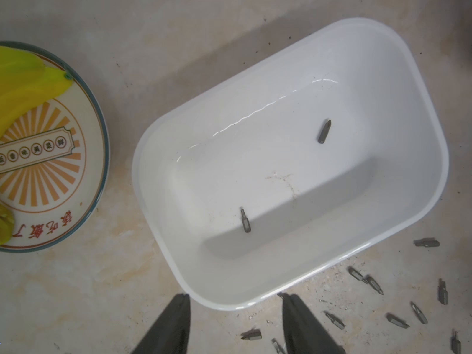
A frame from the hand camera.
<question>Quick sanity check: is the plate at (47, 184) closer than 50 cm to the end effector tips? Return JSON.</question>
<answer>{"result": true}</answer>
